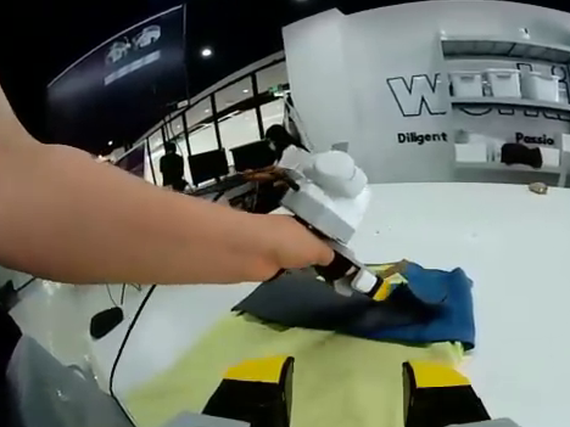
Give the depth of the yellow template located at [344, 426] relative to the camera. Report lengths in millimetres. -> 165mm
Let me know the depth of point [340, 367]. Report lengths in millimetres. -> 234mm
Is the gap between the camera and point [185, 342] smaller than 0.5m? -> Yes
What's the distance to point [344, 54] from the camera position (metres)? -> 2.331m
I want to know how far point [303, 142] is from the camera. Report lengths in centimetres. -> 267.8cm
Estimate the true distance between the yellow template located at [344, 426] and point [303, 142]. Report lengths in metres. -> 2.687m
